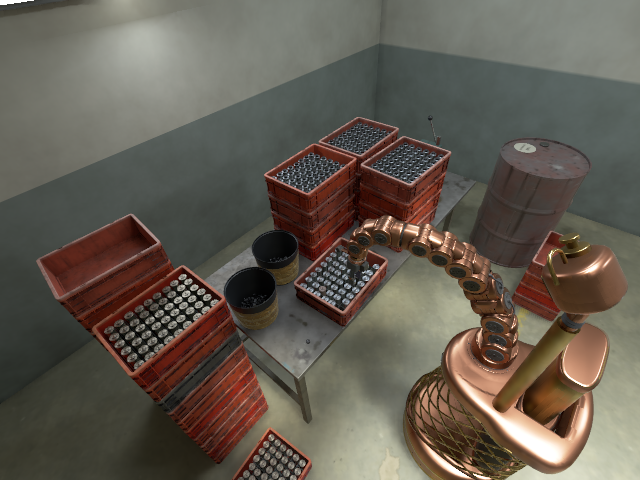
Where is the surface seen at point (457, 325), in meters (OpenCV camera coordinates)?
(1.002, 0.623, 2.427)

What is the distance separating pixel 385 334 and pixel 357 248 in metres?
1.395

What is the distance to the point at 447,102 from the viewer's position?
344.8 cm

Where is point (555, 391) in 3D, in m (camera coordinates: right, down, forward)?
(0.740, 0.476, 1.047)

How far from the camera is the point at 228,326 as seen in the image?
1397 millimetres

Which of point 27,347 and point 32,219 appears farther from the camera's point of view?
point 27,347

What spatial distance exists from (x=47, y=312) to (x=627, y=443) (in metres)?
3.546

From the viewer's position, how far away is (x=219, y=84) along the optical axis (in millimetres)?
2386

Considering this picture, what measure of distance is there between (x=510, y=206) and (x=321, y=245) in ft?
5.132

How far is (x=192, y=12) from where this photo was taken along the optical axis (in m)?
2.047

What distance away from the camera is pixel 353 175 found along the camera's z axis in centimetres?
178.0

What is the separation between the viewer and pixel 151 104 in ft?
6.874

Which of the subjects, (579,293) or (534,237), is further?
(534,237)

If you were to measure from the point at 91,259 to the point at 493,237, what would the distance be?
272.2 centimetres

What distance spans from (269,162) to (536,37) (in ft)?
7.990

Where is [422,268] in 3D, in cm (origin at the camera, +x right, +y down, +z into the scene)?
(87.3, 24.3, 283.5)

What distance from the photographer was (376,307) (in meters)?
2.574

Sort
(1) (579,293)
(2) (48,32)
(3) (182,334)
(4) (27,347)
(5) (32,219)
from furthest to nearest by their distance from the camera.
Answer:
(4) (27,347) > (5) (32,219) > (2) (48,32) > (3) (182,334) > (1) (579,293)

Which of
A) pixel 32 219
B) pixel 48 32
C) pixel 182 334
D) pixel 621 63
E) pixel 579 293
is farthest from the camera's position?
pixel 621 63

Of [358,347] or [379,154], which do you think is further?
[358,347]

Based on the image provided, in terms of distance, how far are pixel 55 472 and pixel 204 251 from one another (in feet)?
5.538

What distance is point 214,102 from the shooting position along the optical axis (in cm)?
241.7

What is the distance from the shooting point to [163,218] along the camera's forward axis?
2506mm
